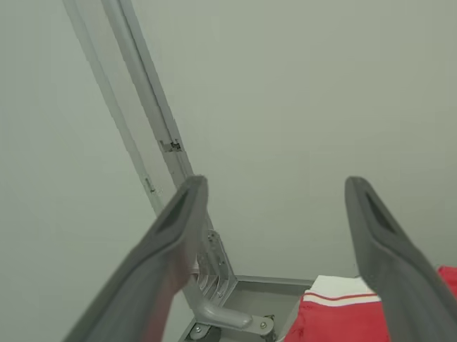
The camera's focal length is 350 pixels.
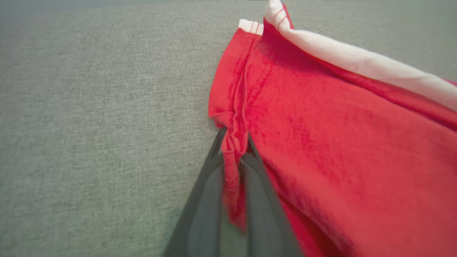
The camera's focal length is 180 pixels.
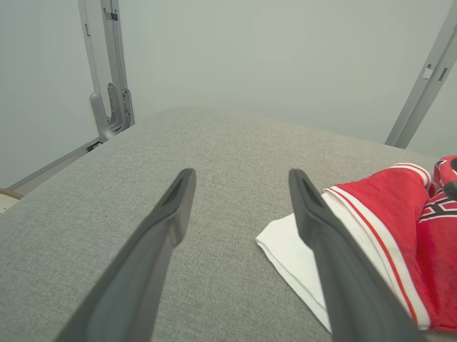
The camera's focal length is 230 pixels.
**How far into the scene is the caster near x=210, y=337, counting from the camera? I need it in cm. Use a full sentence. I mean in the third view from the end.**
The camera is separated from the caster near x=210, y=337 by 72.7 cm.

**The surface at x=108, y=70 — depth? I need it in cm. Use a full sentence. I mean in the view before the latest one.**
The surface at x=108, y=70 is at a depth of 12.0 cm.

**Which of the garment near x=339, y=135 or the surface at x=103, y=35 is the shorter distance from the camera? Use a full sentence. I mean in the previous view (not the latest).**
Out of the garment near x=339, y=135 and the surface at x=103, y=35, closest to the camera is the garment near x=339, y=135.

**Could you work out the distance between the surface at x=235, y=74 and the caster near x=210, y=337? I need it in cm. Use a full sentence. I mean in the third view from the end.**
The direct distance between the surface at x=235, y=74 and the caster near x=210, y=337 works out to 54.0 cm.

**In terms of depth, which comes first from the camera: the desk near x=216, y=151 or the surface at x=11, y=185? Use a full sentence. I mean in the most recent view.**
Of the desk near x=216, y=151 and the surface at x=11, y=185, the camera is closer to the desk near x=216, y=151.

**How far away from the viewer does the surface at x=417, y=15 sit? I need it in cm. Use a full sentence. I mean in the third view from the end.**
Measured from the camera, the surface at x=417, y=15 is 48.4 cm away.

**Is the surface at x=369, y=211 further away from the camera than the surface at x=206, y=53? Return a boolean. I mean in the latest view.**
false

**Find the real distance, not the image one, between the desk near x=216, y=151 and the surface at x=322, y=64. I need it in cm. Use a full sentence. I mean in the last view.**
The distance separating the desk near x=216, y=151 and the surface at x=322, y=64 is roughly 47.5 cm.

